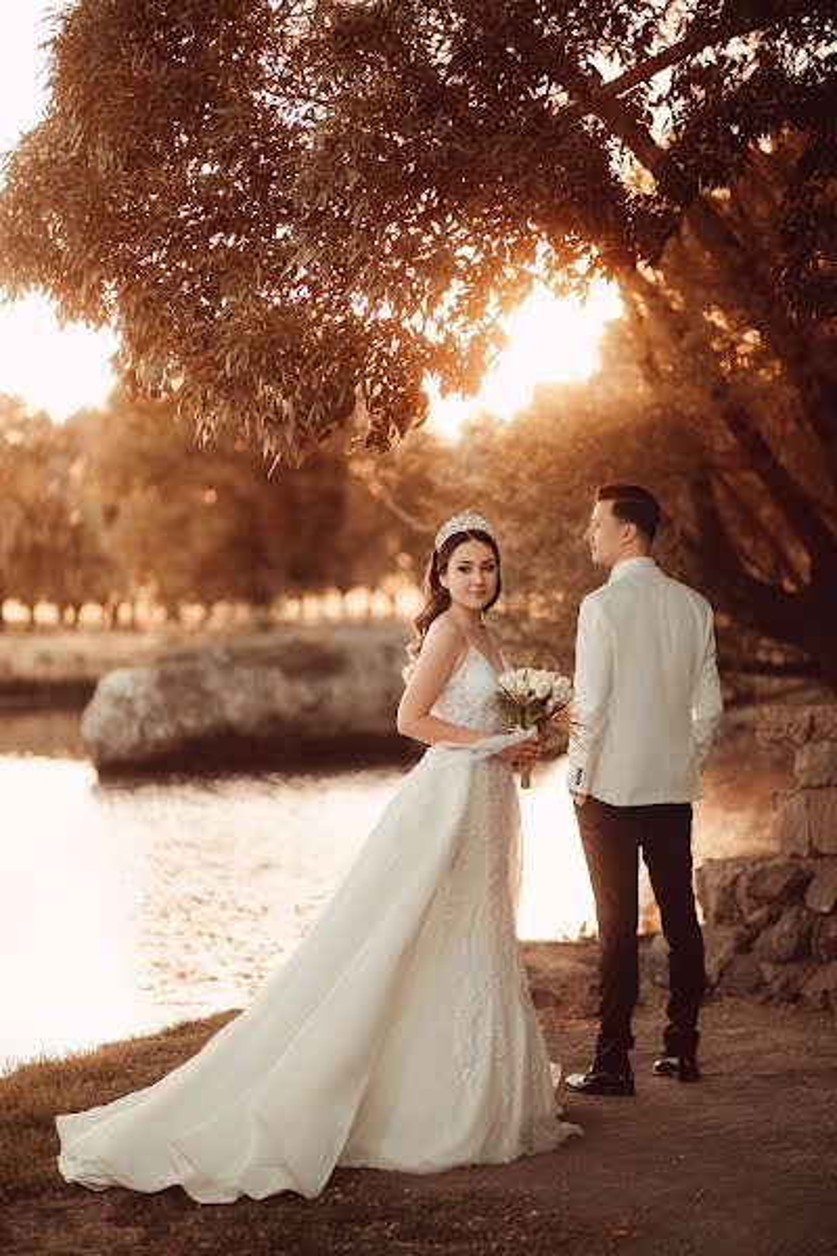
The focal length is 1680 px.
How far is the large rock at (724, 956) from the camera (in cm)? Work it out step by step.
Edges: (716, 926), (717, 988)
Physical size ≈ 39.6 cm
Size in pixels = sqrt((717 - 716)^2 + (988 - 926)^2) = 62 px
Distance = focal length * physical size / size in pixels = 1680 * 39.6 / 62 = 1073.0 cm
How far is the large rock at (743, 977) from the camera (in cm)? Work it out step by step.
Edges: (717, 983), (764, 983)
Physical size ≈ 29.3 cm
Size in pixels = 764 - 717 = 47 px
Distance = focal length * physical size / size in pixels = 1680 * 29.3 / 47 = 1047.3 cm
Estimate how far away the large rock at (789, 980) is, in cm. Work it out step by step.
Edges: (760, 968), (818, 968)
Physical size ≈ 35.8 cm
Size in pixels = 818 - 760 = 58 px
Distance = focal length * physical size / size in pixels = 1680 * 35.8 / 58 = 1037.0 cm
